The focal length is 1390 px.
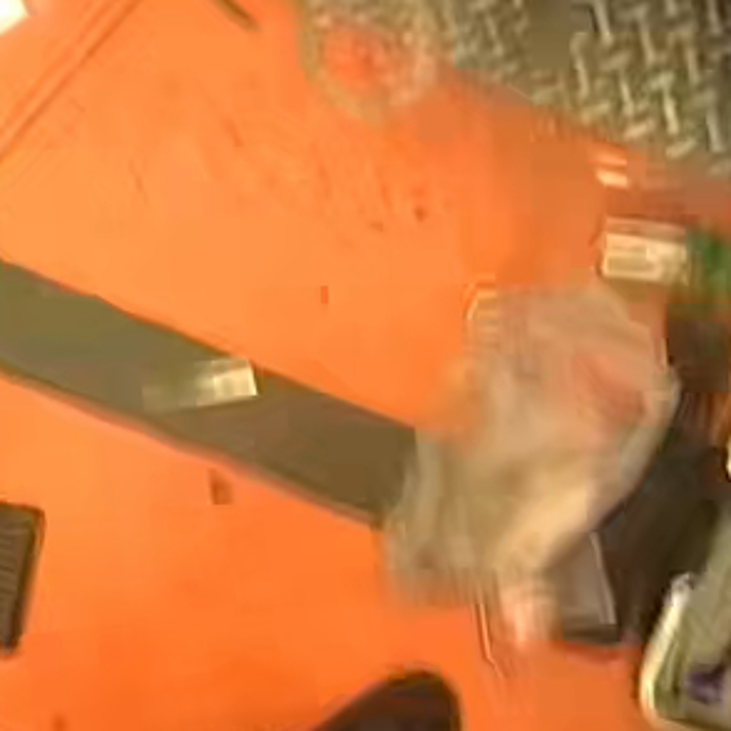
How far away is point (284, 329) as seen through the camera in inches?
48.31

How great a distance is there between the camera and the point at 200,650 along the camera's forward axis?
1.256 metres

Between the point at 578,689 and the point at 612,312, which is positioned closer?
the point at 612,312

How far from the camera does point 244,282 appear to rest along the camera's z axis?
1.221 meters

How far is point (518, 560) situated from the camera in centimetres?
121.5

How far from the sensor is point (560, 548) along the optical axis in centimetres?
120.2

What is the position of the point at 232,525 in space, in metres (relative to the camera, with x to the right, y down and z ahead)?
(-0.120, 0.144, 1.244)

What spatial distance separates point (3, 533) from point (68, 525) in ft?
0.188

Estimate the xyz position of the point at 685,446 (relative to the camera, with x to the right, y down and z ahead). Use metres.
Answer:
(0.273, 0.069, 1.201)

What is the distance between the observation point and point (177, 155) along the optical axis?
1.204 m

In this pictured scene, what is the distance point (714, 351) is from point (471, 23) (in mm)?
358

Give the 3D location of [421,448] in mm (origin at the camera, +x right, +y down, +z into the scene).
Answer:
(49, 73, 1221)

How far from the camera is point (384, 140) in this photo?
3.894ft

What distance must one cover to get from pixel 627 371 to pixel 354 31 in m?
0.374

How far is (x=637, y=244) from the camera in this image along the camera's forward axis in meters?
1.226

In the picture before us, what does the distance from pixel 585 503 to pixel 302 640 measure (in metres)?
0.290

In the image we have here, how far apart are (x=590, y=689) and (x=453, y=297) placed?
1.222ft

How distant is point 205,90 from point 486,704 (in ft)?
1.970

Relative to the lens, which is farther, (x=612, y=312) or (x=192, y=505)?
(x=192, y=505)

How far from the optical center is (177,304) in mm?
1219
